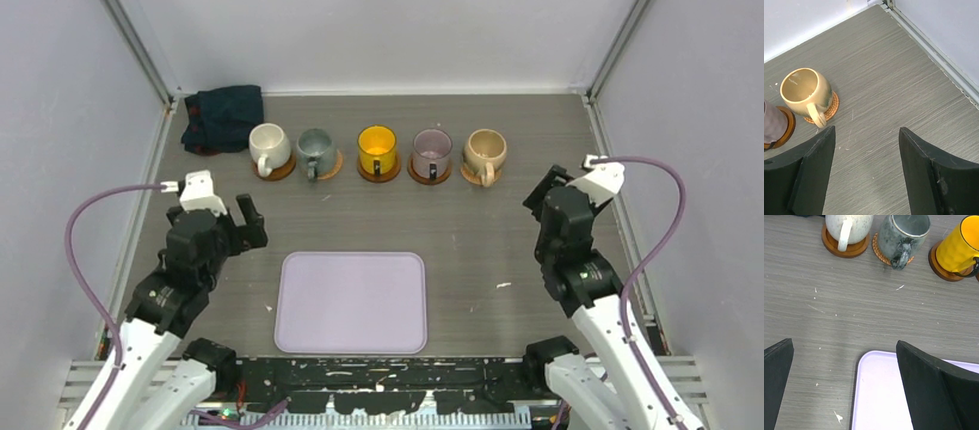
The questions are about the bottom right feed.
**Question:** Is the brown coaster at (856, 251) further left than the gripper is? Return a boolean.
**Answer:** false

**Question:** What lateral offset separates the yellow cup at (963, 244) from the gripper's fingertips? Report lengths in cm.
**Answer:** 22.7 centimetres right, roughly.

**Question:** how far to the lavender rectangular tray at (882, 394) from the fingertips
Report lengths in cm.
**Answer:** The gap is 22.2 centimetres.

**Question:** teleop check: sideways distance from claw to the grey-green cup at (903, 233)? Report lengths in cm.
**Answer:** Approximately 10.2 centimetres right.

